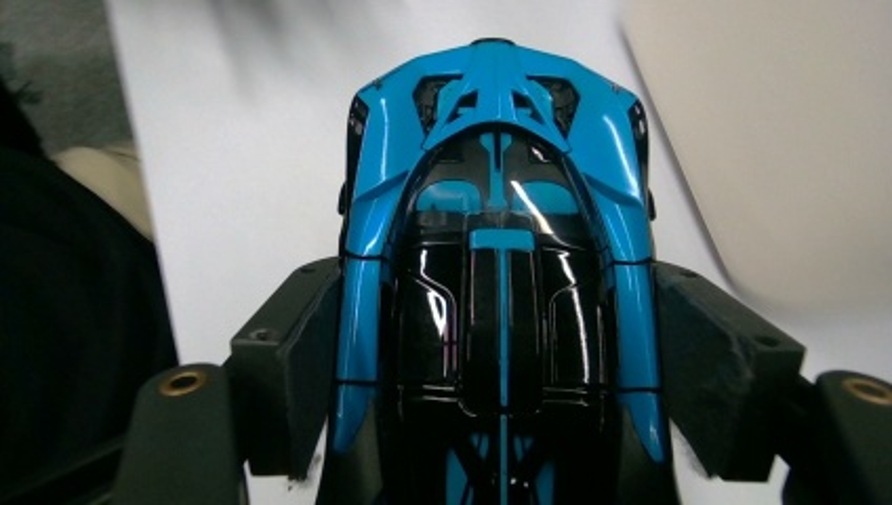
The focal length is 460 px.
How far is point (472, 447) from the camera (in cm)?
8.1
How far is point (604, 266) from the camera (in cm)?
8.8
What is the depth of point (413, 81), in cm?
10.0
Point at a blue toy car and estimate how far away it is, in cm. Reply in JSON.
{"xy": [497, 337], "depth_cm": 8.3}
